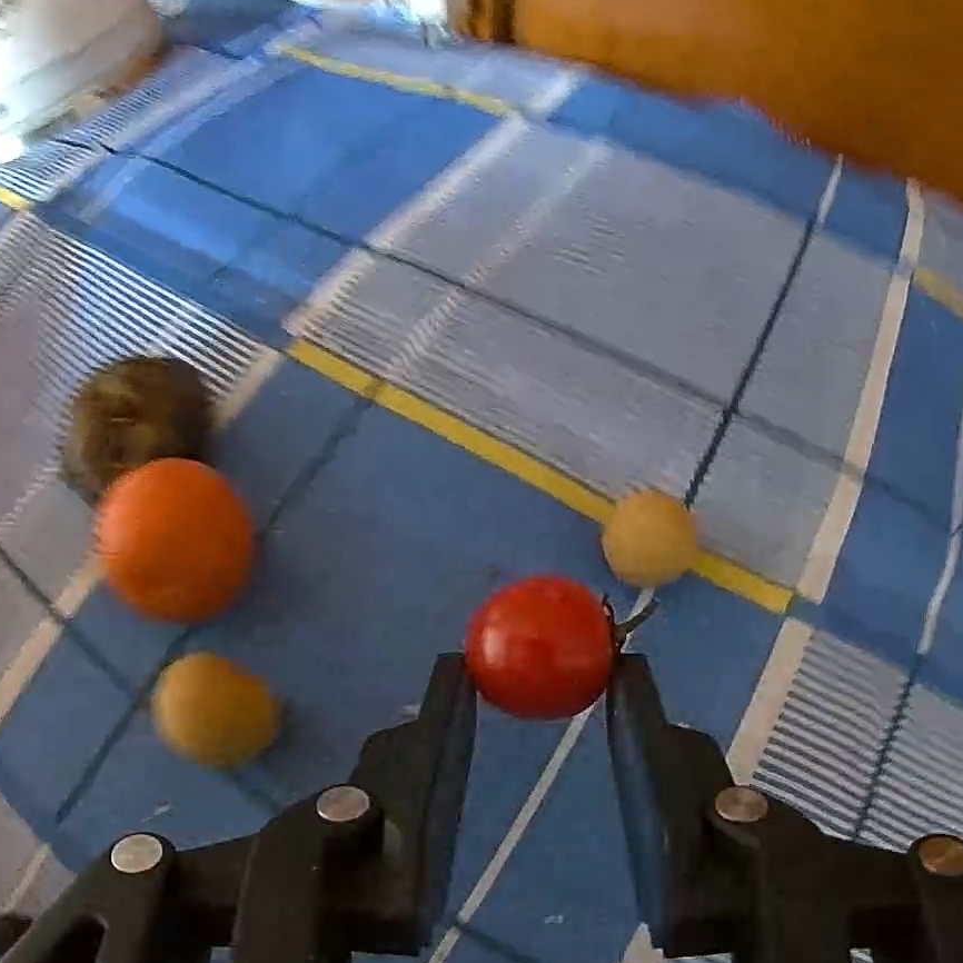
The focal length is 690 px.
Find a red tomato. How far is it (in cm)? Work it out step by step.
Location: (544, 635)
Edge pixels: (465, 647), (614, 647)
Span in the image = 614 − 465 = 149 px
Actual span ≈ 2.5 cm
Depth = focal length × actual span / span in the image = 690 × 2.5 / 149 = 11.6 cm
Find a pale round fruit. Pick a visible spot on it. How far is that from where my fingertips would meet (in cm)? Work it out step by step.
Where the fingertips would meet: pixel (545, 679), depth ≈ 12.9 cm
Pale round fruit: pixel (649, 535), depth ≈ 16.2 cm
Ahead = object depth − fingertip depth = 16.2 − 12.9 = 3.3 cm
Right of the fingertips ≈ 2.5 cm
Down from the fingertips ≈ -2.6 cm
Distance = √(ahead² + right² + down²) = √(3.3² + 2.5² + (-2.6)²) = 4.9 cm
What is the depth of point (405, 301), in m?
0.212
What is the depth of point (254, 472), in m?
0.181
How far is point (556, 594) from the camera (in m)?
0.116
